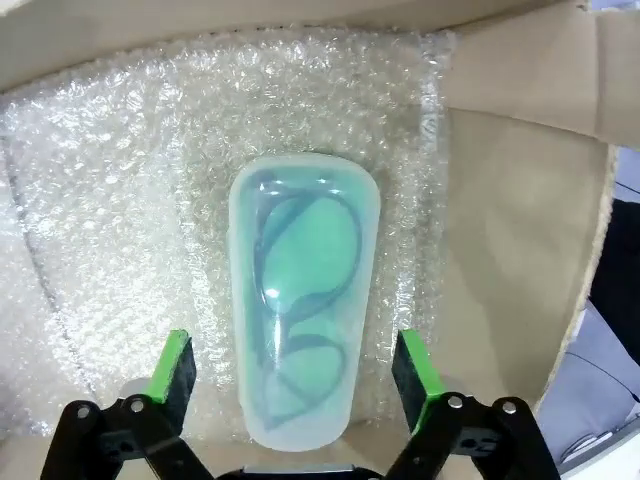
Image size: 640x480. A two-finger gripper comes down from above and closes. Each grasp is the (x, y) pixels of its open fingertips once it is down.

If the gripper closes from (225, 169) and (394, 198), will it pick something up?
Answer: No

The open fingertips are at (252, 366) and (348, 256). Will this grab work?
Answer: No

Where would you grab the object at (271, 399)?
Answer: [[214, 316], [374, 314]]

